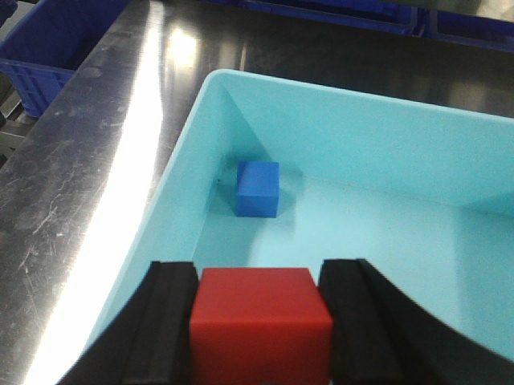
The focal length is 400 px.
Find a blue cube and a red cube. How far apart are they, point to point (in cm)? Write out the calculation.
Blue cube: pixel (257, 188), depth ≈ 32.0 cm
Red cube: pixel (261, 322), depth ≈ 9.1 cm
Gap in the image plane ≈ 2.4 cm
Depth gap = 32.0 − 9.1 = 22.9 cm
Distance = √(gap in the image plane² + depth gap²) = √(2.4² + 22.9²) = 23.0 cm
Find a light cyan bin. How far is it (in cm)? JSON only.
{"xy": [385, 144], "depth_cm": 32.3}
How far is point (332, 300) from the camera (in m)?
0.10
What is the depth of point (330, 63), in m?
0.47
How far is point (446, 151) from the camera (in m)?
0.32
